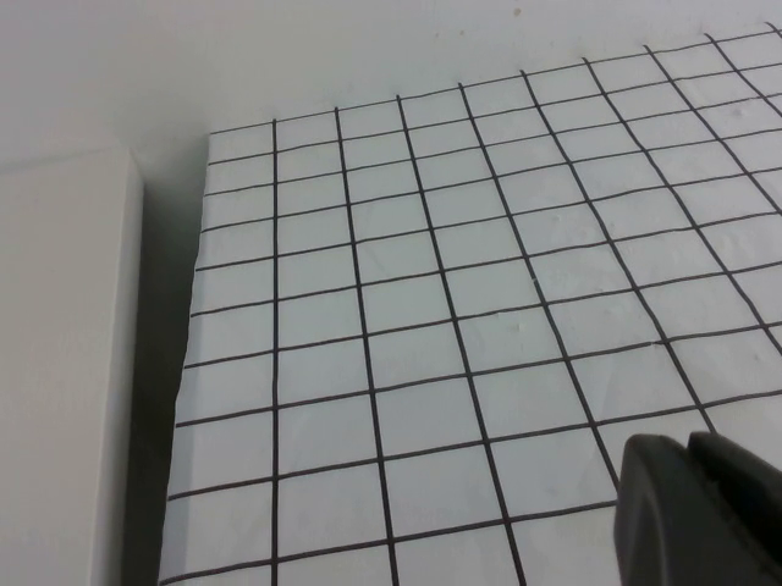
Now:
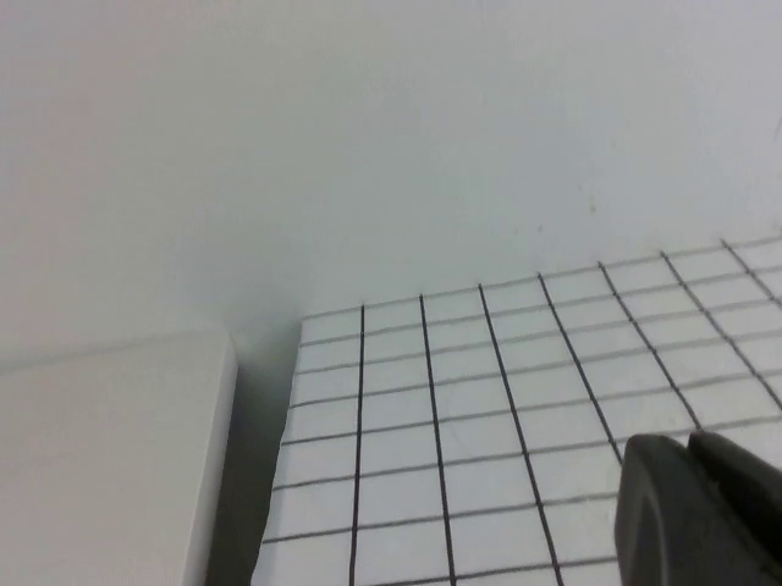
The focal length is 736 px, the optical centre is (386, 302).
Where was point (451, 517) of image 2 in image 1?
[370, 337]
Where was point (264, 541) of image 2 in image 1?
[183, 367]
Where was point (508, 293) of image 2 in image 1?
[428, 105]
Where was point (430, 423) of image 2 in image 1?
[348, 244]
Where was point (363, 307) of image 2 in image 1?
[274, 121]
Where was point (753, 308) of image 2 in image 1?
[671, 119]
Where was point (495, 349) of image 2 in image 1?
[414, 167]
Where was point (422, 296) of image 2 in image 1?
[337, 109]
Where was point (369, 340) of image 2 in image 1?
[282, 157]
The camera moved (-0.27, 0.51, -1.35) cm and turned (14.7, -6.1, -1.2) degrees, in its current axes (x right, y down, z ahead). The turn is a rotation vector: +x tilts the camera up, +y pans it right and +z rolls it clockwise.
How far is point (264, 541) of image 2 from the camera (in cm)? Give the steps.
Match in image 1: (183, 367)
Lens distortion: small
Without the rotation = (183, 367) rotated by (-14.7, 6.1, 1.2) degrees = (253, 559)
Disparity in y = 559 - 541 = 18 px
Pixels from centre = 559 - 302 = 257 px
Depth = (focal length · move down - pixels from centre · move ahead) / disparity = (736 · 0.51 - 257 · (-1.35)) / 18 = (375.36 - (-346.95)) / 18 = 722.31 / 18 = 40.1 cm
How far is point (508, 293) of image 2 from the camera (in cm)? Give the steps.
Match in image 1: (428, 105)
Lens distortion: small
Without the rotation = (428, 105) rotated by (-14.7, 6.1, 1.2) degrees = (507, 299)
Disparity in y = 299 - 293 = 6 px, too small to triangulate
Depth ≈ 59.0 cm
